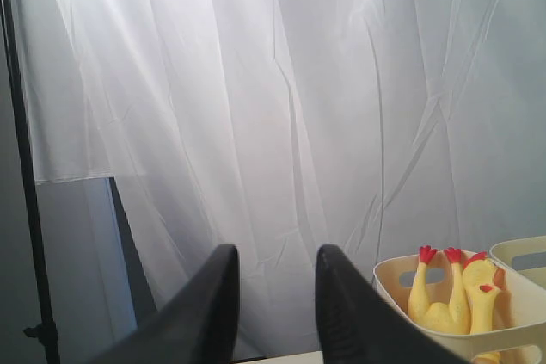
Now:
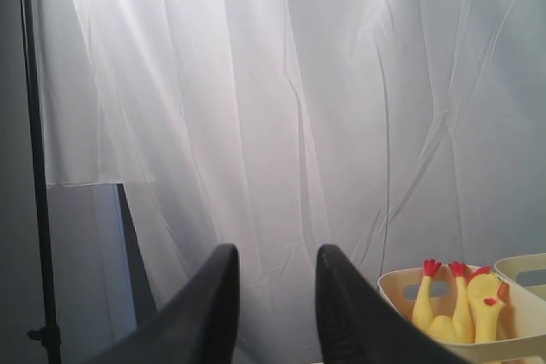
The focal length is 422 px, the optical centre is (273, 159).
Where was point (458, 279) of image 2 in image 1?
[454, 265]
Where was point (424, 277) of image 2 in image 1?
[419, 264]
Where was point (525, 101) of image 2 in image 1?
[520, 82]
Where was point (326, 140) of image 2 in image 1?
[318, 128]
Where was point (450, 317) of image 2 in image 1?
[446, 304]
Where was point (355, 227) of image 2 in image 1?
[350, 215]
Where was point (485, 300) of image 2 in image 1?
[481, 287]
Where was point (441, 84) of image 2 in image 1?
[434, 68]
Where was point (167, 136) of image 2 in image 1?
[156, 128]
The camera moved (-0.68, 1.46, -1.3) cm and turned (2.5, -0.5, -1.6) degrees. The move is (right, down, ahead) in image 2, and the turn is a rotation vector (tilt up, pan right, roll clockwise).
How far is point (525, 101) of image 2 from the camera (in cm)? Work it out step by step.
In image 1: (520, 82)
Lens distortion: small
With the camera's turn undone = (520, 82) rotated by (-2.5, 0.5, 1.6) degrees = (525, 107)
Disparity in y = 107 − 101 = 6 px, too small to triangulate
Depth ≈ 77.4 cm
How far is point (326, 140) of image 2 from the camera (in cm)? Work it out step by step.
In image 1: (318, 128)
Lens distortion: small
With the camera's turn undone = (318, 128) rotated by (-2.5, 0.5, 1.6) degrees = (322, 148)
Disparity in y = 148 − 140 = 8 px, too small to triangulate
Depth ≈ 81.3 cm
